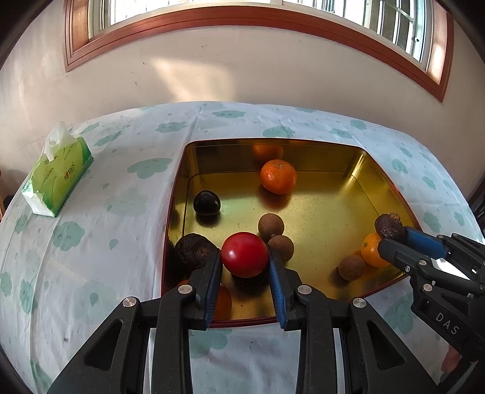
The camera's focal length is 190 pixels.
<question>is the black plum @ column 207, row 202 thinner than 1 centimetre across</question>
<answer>No.</answer>
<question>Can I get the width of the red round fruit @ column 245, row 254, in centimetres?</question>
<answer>I'd say 2.7 centimetres.</answer>
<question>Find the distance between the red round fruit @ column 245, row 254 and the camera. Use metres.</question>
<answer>Close to 0.102 metres.</answer>
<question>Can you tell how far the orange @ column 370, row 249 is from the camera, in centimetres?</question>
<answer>14.2 centimetres.</answer>
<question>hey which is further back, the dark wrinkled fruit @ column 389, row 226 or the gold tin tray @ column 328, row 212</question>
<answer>Probably the gold tin tray.</answer>
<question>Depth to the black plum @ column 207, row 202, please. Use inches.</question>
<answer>I'd say 6.9 inches.</answer>
